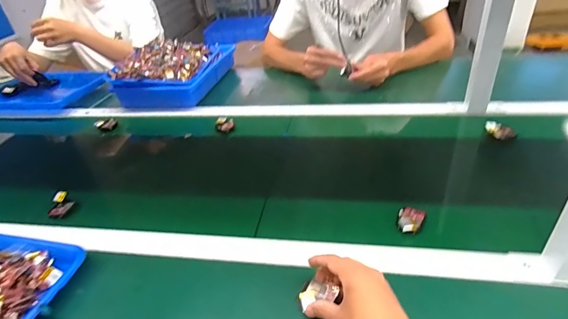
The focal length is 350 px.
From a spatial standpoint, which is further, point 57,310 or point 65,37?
point 65,37

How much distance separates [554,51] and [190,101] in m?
2.48

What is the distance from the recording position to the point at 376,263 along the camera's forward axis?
46.1 centimetres

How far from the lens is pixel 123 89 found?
903 mm

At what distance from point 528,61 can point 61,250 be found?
108.65 inches

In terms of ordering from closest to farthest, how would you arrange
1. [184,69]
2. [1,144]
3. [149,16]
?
[184,69], [149,16], [1,144]

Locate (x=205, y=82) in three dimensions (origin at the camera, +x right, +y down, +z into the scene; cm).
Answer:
(-20.7, -20.3, 92.9)

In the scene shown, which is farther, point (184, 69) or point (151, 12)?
point (151, 12)

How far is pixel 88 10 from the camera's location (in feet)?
3.79

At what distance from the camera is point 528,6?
2124 millimetres

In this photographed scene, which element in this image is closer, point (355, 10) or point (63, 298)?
point (63, 298)

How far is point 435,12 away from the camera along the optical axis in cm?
95.6

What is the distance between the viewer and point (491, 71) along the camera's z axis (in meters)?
0.68

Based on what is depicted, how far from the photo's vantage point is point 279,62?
107.9cm

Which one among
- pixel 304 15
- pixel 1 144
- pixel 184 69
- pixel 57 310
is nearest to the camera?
pixel 57 310

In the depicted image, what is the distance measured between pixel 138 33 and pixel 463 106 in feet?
3.31

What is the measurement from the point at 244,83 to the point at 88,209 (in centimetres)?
59.6

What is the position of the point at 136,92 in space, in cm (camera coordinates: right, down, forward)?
(-37.3, -17.0, 89.7)

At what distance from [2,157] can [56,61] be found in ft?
1.47

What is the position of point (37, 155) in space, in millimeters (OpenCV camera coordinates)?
(-997, -15, 1440)

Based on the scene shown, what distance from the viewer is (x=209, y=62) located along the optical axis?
1015 mm

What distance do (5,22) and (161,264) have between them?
223.6cm

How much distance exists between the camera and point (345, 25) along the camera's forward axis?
1040mm
